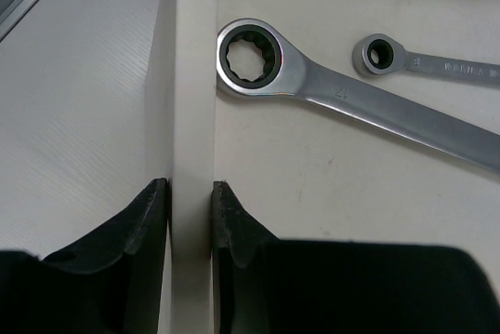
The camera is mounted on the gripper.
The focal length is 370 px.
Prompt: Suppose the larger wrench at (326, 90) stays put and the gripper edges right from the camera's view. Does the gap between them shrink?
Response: yes

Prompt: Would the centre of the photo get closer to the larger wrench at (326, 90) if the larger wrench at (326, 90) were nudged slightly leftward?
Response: yes

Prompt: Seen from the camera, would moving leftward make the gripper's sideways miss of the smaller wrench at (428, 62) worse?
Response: yes

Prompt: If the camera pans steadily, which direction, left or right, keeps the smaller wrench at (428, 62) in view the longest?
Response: right

